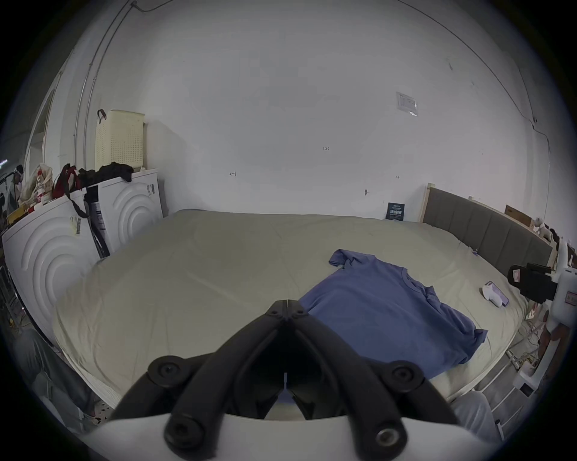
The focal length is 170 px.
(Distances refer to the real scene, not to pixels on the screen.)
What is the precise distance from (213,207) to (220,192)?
0.435 ft

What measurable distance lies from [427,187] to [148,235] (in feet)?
6.544

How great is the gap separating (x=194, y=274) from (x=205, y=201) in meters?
0.859

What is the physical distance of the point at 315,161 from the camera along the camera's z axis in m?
1.092

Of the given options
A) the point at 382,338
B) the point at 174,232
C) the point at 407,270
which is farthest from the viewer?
the point at 174,232

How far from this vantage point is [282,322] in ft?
0.279

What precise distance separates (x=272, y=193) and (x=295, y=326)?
114.5cm

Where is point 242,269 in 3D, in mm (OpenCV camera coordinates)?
(-154, 126, 541)

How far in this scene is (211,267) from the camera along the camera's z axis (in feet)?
1.749

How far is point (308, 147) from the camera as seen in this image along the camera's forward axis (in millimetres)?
1058

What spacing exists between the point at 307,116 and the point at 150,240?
3.914 ft

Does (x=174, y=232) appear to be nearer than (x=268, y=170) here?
Yes

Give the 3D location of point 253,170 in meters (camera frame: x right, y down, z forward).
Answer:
(-0.245, -0.424, 1.113)

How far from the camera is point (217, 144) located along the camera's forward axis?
1.037 meters

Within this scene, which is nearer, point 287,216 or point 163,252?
point 163,252

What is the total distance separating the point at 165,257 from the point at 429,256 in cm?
117.2

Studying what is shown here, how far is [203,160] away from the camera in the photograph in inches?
42.35

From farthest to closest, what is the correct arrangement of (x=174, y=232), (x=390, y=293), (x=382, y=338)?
(x=174, y=232)
(x=390, y=293)
(x=382, y=338)

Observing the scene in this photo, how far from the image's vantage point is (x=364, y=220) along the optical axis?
1.083m

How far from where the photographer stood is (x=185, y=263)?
0.535 metres

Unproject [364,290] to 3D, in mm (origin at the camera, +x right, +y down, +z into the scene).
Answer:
(228, 181, 463)

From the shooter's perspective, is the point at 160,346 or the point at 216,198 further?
the point at 216,198

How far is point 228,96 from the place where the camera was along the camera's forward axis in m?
0.899
